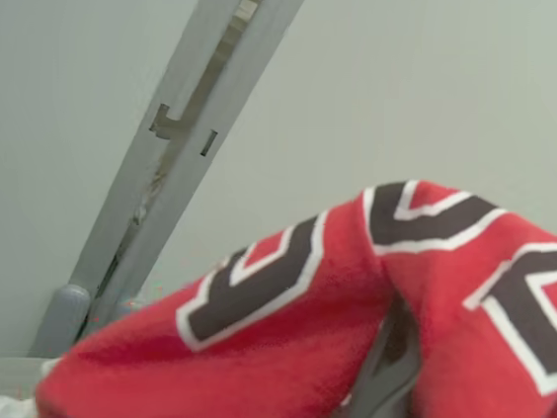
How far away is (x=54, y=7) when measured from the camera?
57.6 cm

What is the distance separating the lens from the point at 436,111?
2.129ft

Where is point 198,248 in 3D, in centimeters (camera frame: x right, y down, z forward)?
(-10.4, 5.5, 71.6)

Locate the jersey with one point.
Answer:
[198, 403]

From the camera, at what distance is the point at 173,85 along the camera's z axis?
0.62m

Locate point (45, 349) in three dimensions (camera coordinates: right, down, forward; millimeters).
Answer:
(-318, 198, 755)

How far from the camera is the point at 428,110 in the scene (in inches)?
25.56

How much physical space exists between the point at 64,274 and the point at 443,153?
1.728 feet

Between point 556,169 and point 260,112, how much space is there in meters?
0.45

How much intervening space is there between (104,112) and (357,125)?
0.28 meters

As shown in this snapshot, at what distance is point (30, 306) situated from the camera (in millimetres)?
728

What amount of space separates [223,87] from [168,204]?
0.16 metres

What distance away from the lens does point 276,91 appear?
24.76 inches

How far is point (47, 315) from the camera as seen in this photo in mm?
737

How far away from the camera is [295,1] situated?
23.10 inches
